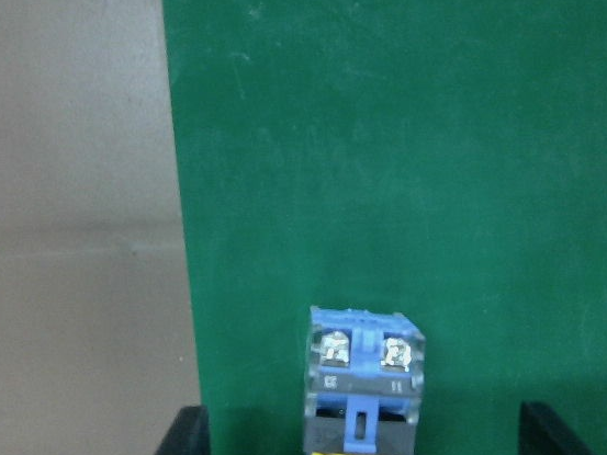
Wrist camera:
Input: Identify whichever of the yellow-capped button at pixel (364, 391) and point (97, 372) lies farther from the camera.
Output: Point (97, 372)
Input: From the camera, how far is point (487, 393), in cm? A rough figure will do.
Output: 16 centimetres
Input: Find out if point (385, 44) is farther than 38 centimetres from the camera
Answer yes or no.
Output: No
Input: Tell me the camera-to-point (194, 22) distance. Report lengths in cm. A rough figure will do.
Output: 15 centimetres
